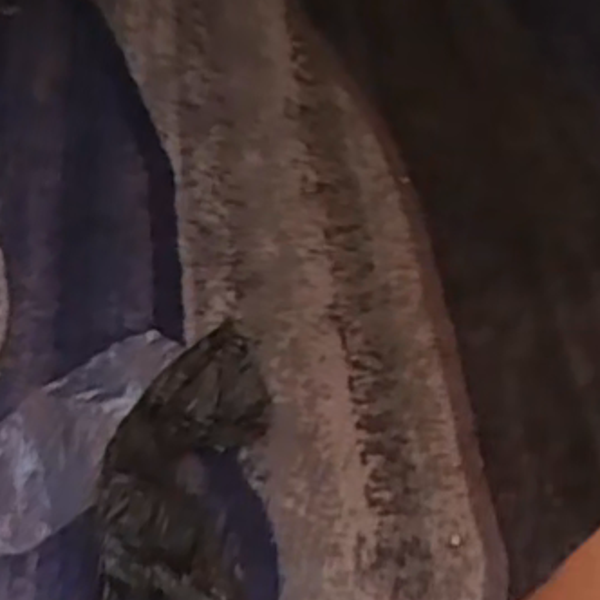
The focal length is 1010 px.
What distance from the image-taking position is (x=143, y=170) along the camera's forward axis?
0.696 meters

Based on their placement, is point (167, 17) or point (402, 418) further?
point (167, 17)

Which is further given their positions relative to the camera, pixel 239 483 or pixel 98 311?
pixel 98 311

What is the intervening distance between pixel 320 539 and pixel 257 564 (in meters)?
0.037

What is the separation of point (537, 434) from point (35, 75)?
441 millimetres

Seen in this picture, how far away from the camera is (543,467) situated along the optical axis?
0.568 meters

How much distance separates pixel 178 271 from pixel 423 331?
0.538 feet

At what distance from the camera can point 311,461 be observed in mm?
574

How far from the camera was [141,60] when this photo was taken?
2.510ft

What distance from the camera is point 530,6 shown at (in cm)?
79.1

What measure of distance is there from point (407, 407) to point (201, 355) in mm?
126

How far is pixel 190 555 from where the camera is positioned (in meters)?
0.530

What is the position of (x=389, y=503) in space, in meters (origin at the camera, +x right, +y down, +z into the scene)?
(0.050, 0.113, 0.560)

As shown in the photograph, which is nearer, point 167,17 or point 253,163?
point 253,163

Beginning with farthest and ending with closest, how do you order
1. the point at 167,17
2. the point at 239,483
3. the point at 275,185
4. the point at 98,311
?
the point at 167,17, the point at 275,185, the point at 98,311, the point at 239,483

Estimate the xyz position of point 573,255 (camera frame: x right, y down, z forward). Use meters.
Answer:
(0.171, -0.027, 0.645)

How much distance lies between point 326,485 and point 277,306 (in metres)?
0.127

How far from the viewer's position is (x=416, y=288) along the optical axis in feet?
2.109

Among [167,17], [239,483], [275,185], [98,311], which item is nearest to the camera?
[239,483]

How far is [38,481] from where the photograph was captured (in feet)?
1.848

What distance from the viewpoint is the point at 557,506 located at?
0.552m

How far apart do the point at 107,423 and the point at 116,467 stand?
0.038 meters

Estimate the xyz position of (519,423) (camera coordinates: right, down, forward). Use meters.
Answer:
(0.126, 0.071, 0.586)
